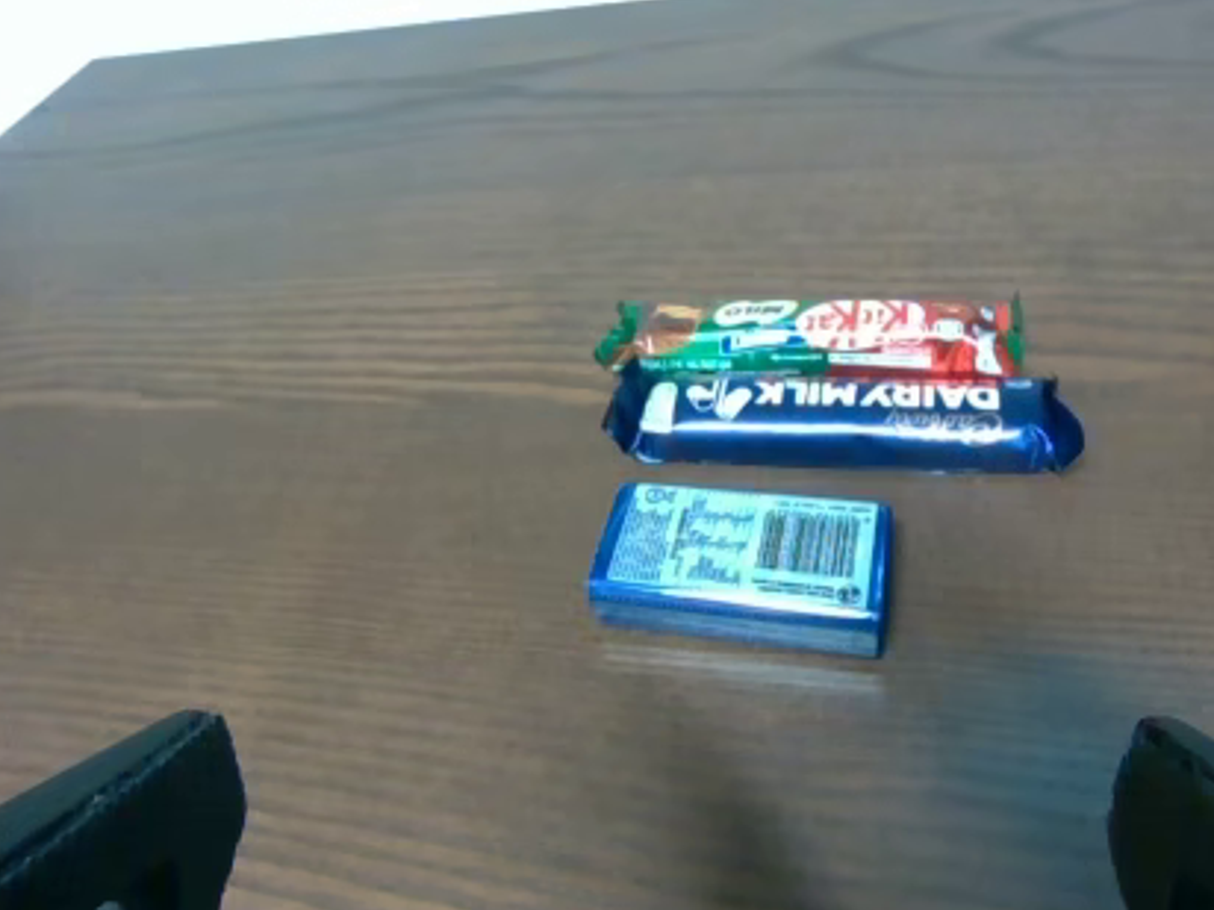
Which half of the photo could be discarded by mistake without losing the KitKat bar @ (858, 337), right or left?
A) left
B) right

A)

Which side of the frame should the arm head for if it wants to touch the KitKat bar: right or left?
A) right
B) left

A)

